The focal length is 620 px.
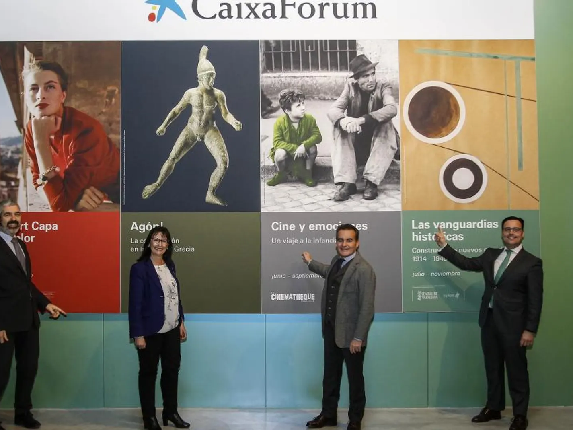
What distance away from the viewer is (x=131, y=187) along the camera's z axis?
199 inches

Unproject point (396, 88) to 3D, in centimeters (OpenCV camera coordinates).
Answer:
(91, -104, 518)

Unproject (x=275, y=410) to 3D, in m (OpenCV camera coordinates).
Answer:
(-0.09, 1.62, 5.13)

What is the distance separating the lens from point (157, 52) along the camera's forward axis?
5113 millimetres

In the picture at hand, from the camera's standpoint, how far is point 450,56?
206 inches

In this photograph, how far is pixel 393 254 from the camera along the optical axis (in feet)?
16.9

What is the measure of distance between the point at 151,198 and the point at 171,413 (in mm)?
1699

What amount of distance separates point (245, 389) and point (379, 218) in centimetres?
180

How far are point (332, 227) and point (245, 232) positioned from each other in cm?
71

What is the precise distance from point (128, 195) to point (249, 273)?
1186 mm

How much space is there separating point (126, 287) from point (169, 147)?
1.20 metres

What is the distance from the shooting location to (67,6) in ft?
16.7

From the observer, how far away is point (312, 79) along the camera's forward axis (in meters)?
5.14

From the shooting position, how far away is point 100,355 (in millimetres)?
5168

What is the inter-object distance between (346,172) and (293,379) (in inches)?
70.2

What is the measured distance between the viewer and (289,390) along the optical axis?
204 inches

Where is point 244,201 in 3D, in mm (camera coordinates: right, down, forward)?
(-348, -113, 5103)

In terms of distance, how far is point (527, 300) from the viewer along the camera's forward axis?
185 inches
